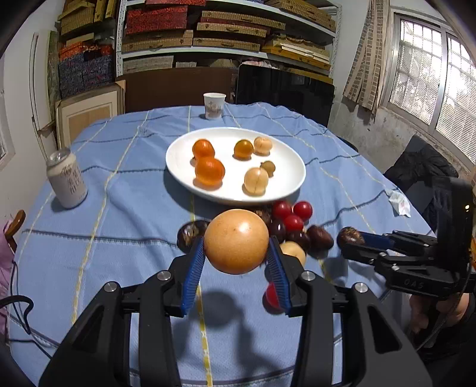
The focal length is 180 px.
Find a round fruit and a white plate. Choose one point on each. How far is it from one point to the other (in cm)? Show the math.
Round fruit: pixel (237, 237), depth: about 10.4 cm
White plate: pixel (290, 175), depth: about 33.0 cm
Difference across the image: about 11.9 cm
Depth difference = 33.0 - 10.4 = 22.6 cm
Straight-line distance = sqrt(difference across the image^2 + depth difference^2) = sqrt(11.9^2 + 22.6^2) = 25.5 cm
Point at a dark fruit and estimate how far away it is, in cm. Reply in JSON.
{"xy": [321, 239], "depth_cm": 20.6}
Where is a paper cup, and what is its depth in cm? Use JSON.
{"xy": [214, 100], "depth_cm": 50.8}
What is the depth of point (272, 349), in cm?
12.7
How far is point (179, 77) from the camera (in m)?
1.097
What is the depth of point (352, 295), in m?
0.060
